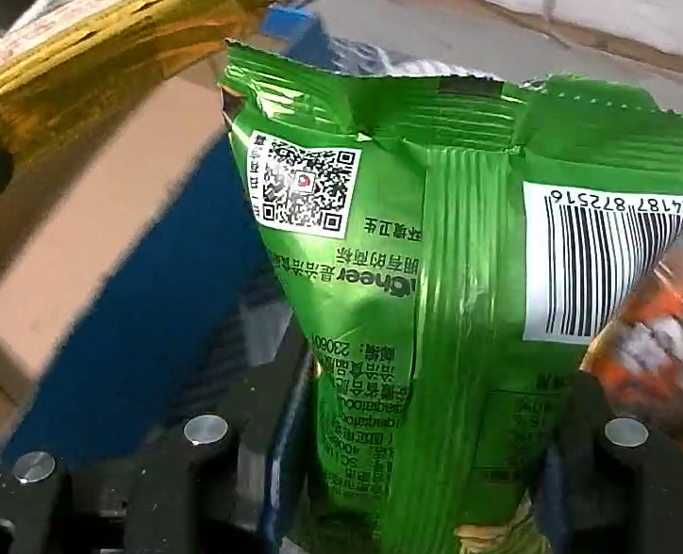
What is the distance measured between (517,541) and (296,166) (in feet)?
0.245

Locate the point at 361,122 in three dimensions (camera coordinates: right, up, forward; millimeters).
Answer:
(3, 21, 78)

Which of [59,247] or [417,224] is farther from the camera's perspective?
[59,247]

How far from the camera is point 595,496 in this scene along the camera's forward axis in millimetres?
70

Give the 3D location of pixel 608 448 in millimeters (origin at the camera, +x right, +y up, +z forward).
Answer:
(36, -25, 73)

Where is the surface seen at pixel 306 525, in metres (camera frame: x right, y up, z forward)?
(-0.007, -0.043, 0.095)

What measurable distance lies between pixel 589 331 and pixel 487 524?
4.0 centimetres

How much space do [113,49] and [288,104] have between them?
123 millimetres

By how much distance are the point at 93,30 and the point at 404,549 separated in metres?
0.170

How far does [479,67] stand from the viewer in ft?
2.914

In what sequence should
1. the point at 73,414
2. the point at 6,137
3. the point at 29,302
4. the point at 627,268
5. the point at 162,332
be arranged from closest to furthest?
the point at 627,268, the point at 6,137, the point at 73,414, the point at 162,332, the point at 29,302

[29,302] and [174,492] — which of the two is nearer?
[174,492]

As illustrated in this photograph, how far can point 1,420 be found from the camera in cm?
29.7

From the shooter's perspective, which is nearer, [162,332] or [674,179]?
[674,179]

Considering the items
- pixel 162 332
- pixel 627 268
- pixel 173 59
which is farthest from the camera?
pixel 162 332

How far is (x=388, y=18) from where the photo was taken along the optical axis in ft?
3.216

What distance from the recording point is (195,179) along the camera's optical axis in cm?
27.9

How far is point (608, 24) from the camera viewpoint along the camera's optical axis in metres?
0.791

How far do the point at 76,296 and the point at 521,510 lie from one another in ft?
1.278

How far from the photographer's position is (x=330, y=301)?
0.077m

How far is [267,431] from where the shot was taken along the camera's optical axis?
0.273 feet

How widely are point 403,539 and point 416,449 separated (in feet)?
0.070

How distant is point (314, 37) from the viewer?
12.50 inches
